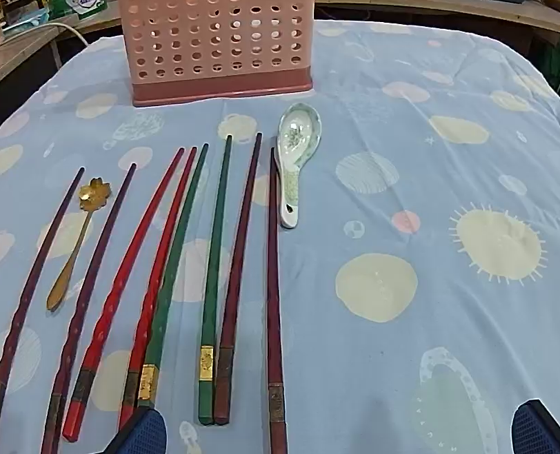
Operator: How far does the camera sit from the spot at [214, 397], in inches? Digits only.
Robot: 7.4
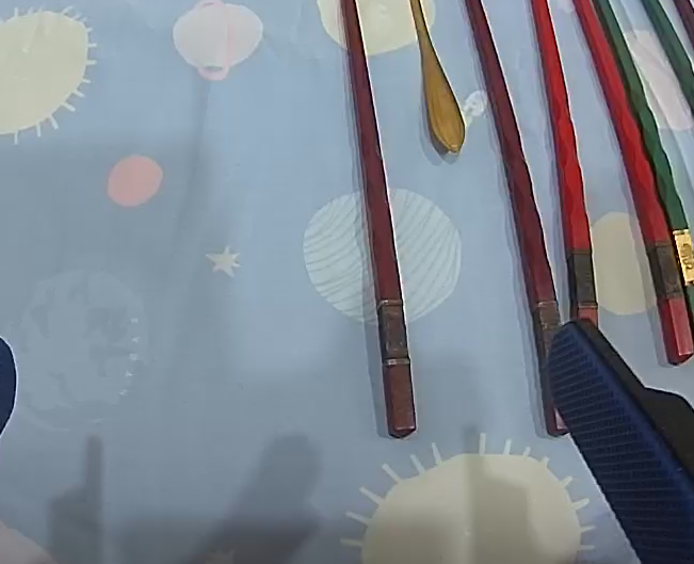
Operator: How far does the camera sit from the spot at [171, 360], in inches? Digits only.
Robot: 7.6
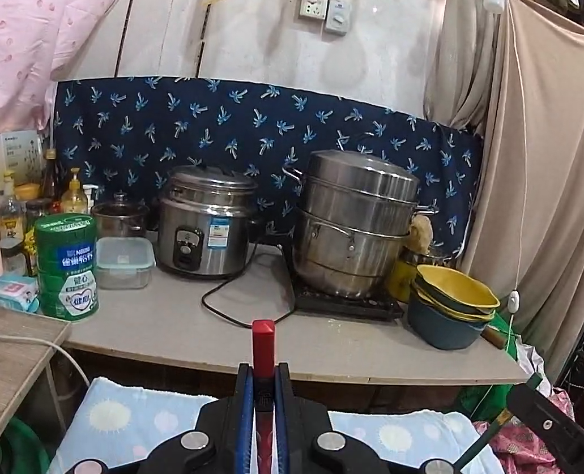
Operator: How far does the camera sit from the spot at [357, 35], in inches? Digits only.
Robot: 42.1
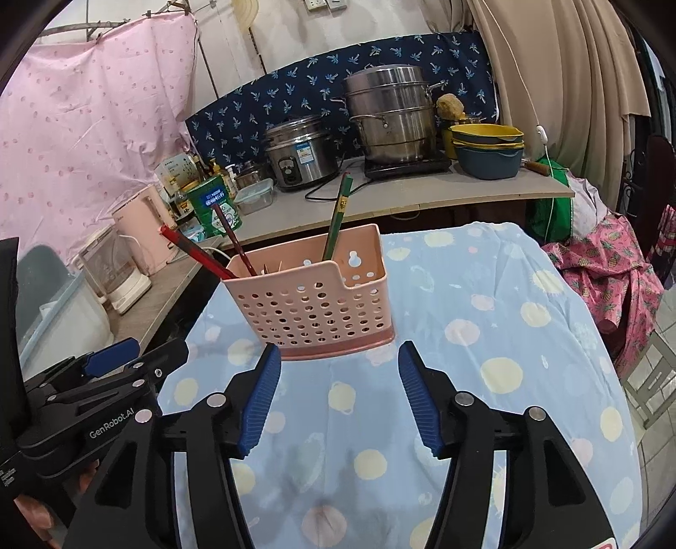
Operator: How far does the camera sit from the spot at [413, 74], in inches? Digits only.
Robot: 22.1
